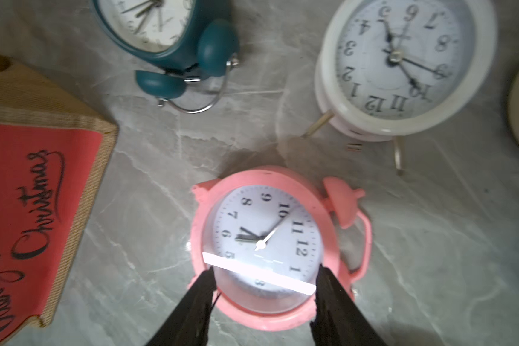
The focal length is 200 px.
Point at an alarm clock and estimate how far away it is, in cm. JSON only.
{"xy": [262, 234], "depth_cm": 14.3}
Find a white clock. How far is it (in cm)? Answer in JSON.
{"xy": [410, 43], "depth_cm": 11.3}
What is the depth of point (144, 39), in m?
0.146
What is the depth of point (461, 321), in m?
0.146
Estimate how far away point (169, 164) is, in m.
0.196
